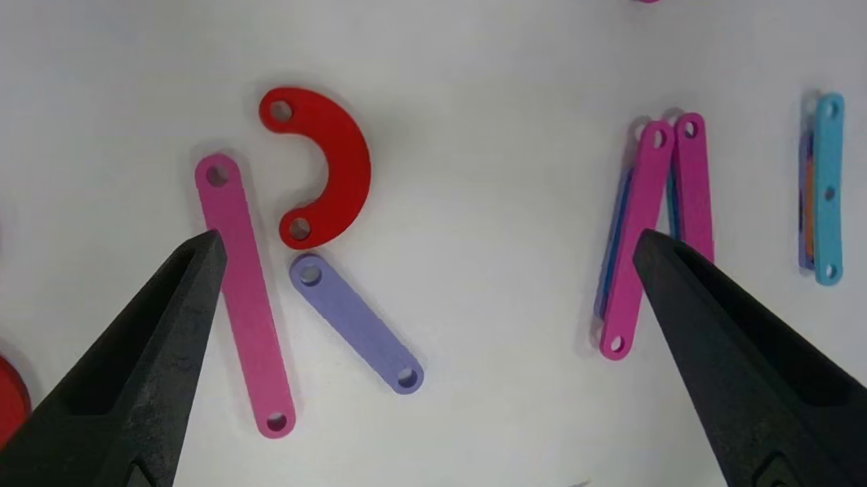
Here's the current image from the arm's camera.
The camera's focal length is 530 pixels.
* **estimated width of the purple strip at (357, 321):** 0.7 inches
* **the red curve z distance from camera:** 9.1 inches
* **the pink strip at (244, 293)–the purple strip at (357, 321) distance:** 2.1 inches
